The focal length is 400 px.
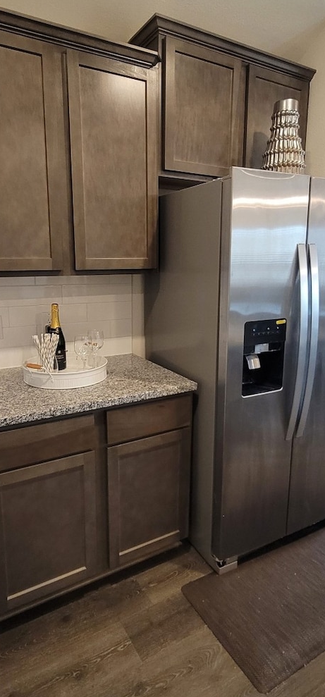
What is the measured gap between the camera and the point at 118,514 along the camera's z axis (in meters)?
1.75

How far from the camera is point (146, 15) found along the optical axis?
78.8 inches

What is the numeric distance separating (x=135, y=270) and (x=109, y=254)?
0.16m

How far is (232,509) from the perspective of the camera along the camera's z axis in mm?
1849

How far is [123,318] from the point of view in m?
2.25

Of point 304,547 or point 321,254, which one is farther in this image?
point 304,547

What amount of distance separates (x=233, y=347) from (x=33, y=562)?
117 centimetres

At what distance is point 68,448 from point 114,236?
3.07 feet

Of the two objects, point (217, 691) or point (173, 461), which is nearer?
point (217, 691)

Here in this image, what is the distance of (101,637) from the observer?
5.27 ft

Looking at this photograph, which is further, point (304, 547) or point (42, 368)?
point (304, 547)

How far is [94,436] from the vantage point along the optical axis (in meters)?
1.62

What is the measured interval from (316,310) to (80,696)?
1711 mm

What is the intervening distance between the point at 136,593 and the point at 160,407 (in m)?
0.84

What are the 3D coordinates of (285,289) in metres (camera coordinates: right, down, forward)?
(0.53, -0.26, 1.70)

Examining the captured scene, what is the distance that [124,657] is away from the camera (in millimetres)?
1536

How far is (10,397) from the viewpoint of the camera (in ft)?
5.19

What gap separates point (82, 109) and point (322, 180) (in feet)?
3.44

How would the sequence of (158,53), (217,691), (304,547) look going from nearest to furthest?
(217,691), (158,53), (304,547)

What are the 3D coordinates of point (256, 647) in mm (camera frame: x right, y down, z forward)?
(359, 1145, 1575)

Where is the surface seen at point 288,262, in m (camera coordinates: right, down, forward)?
(0.53, -0.37, 1.67)

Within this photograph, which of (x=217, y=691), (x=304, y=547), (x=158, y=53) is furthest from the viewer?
(x=304, y=547)

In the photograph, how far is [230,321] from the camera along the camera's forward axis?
1.59 m
